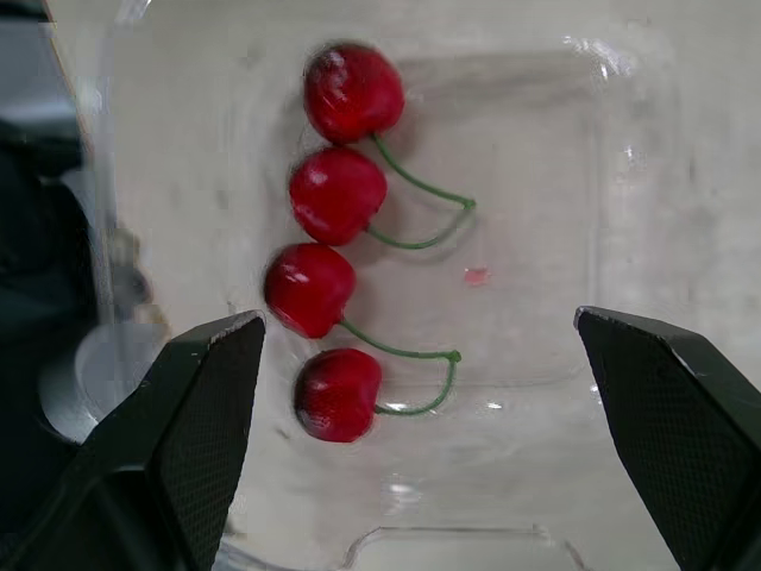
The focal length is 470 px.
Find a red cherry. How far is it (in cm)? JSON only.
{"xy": [352, 86], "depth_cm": 14.3}
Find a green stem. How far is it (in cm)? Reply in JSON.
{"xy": [469, 202], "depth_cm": 16.6}
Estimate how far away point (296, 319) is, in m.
0.158
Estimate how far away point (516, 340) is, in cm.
17.1
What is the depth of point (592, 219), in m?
0.162
